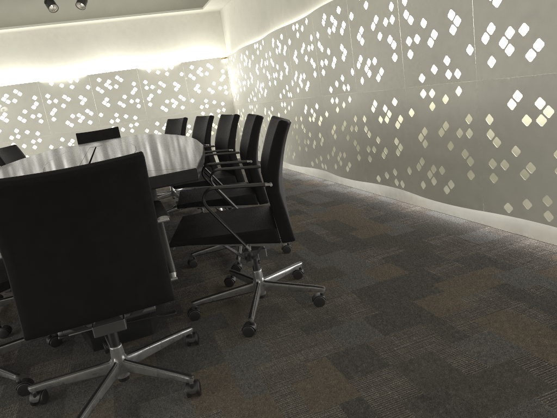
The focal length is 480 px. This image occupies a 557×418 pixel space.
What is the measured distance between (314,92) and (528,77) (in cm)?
224

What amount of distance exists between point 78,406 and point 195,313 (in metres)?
0.58

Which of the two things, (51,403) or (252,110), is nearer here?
(51,403)

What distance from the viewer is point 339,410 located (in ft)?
4.29

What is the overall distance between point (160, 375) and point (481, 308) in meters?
1.13

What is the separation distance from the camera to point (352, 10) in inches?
127

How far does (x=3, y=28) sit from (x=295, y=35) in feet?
12.0

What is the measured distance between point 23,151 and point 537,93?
19.1 feet

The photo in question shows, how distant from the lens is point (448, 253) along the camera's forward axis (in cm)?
227

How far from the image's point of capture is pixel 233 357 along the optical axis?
5.44ft

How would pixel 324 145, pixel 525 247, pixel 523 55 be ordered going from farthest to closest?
pixel 324 145, pixel 525 247, pixel 523 55

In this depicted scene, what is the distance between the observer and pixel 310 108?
4193 millimetres

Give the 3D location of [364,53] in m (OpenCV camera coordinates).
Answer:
(0.57, -1.03, 3.19)

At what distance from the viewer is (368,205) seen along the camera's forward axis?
3.33m

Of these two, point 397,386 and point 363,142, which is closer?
point 397,386

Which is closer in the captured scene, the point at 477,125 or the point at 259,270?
the point at 259,270

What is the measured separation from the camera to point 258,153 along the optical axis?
6021mm

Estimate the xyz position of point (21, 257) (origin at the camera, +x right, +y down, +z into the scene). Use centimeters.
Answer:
(-68, 13, 128)

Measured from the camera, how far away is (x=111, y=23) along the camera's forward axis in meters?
6.17

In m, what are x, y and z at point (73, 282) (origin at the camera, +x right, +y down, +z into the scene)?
(-0.56, 0.20, 1.32)

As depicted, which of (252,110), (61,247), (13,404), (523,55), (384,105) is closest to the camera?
(61,247)

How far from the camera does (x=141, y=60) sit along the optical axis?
250 inches

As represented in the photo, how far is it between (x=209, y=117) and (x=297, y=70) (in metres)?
1.09
